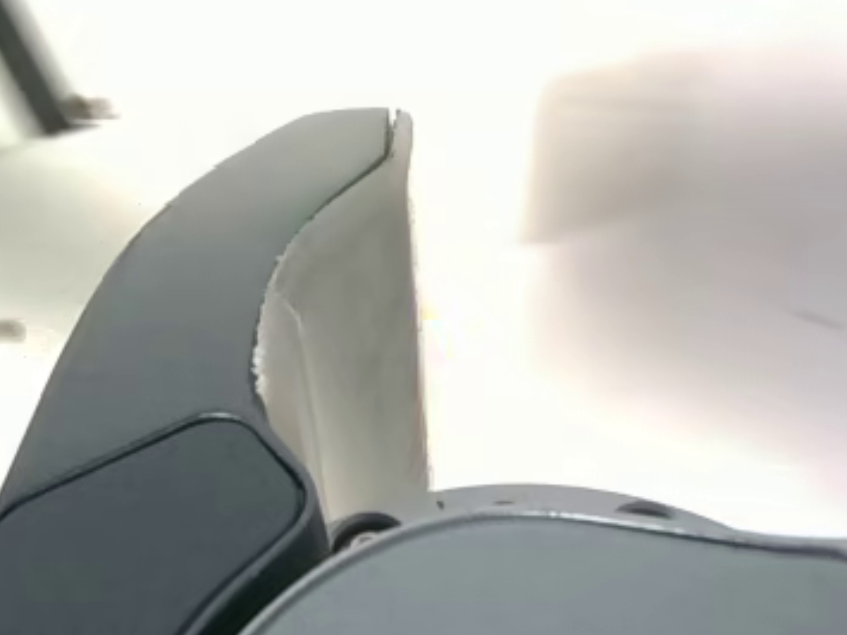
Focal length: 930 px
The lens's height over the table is 22.2 centimetres.
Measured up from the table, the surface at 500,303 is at 0.0 centimetres.
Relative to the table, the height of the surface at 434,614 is 18.6 centimetres.
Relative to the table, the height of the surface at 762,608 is 18.2 centimetres.
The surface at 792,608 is 18.2 centimetres above the table.
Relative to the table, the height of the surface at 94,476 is 17.8 centimetres.
